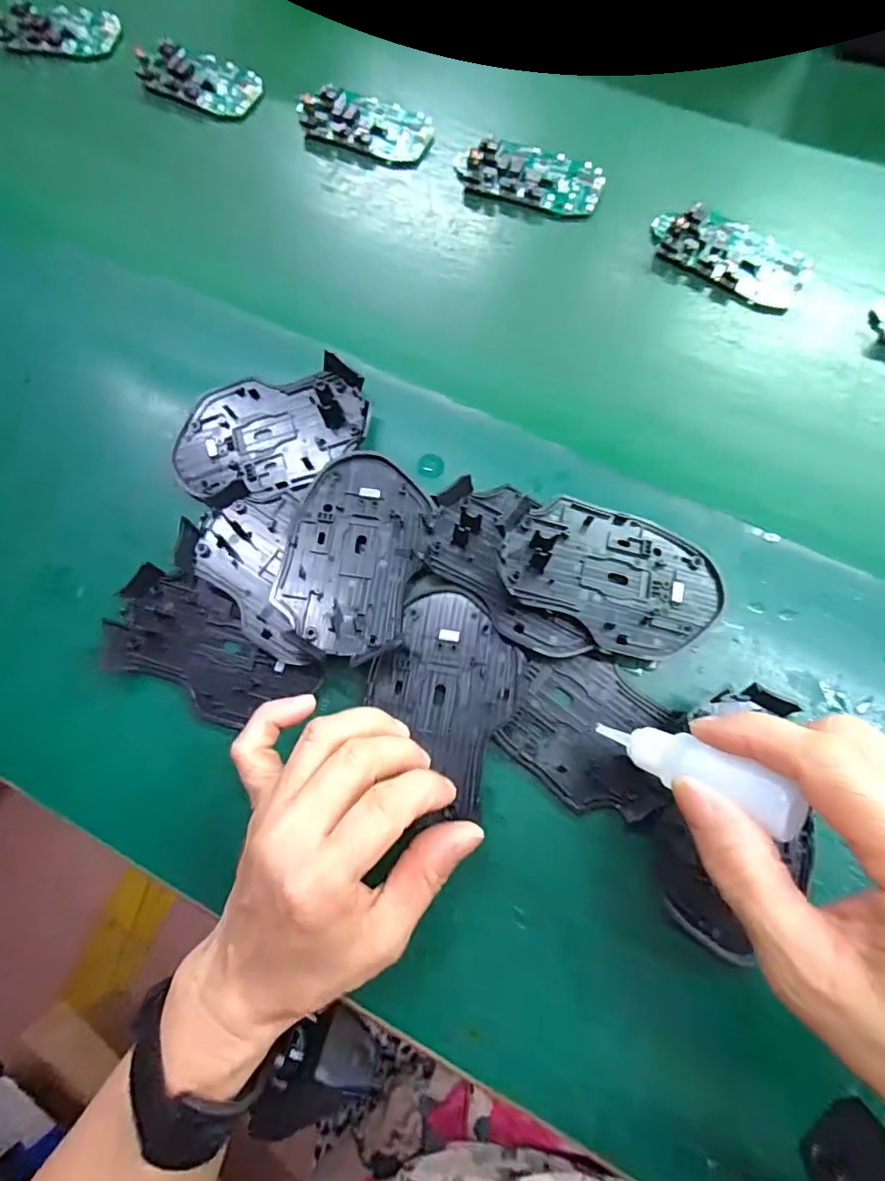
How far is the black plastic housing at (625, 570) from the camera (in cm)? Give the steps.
Opposite edges: (517, 521), (705, 632)
True size ≈ 11.1 cm
Apparent size = √((705 - 517)² + (632 - 521)²) = 218 px
Focal length ≈ 540 px
Distance from the camera = focal length · true size / apparent size = 540 · 11.1 / 218 = 27.5 cm
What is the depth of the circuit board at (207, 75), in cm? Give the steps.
Opposite edges: (134, 55), (262, 100)
True size ≈ 9.6 cm
Apparent size = √((262 - 134)² + (100 - 55)²) = 136 px
Distance from the camera = focal length · true size / apparent size = 540 · 9.6 / 136 = 38.1 cm
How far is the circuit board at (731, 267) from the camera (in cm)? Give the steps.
Opposite edges: (658, 216), (798, 294)
True size ≈ 9.9 cm
Apparent size = √((798 - 658)² + (294 - 216)²) = 160 px
Distance from the camera = focal length · true size / apparent size = 540 · 9.9 / 160 = 33.4 cm
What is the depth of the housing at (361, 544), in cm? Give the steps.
Opposite edges: (384, 458), (318, 651)
True size ≈ 10.8 cm
Apparent size = √((384 - 318)² + (651 - 458)²) = 204 px
Distance from the camera = focal length · true size / apparent size = 540 · 10.8 / 204 = 28.6 cm
